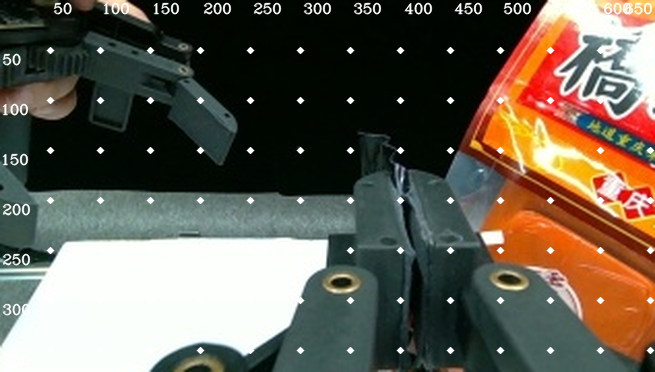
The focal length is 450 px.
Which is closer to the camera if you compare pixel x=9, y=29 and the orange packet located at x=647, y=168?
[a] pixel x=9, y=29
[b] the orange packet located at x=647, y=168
[b] the orange packet located at x=647, y=168

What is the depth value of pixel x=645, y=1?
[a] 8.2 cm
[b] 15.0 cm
[b] 15.0 cm

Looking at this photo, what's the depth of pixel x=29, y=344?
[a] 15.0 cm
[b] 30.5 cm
[b] 30.5 cm

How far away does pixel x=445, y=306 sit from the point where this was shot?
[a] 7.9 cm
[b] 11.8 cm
[a] 7.9 cm

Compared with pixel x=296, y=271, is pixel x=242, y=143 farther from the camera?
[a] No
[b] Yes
[b] Yes

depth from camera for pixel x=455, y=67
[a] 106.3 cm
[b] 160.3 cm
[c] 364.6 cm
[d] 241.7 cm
[a] 106.3 cm

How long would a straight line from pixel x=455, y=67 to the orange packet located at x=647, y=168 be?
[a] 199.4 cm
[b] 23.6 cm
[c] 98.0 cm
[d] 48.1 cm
[c] 98.0 cm

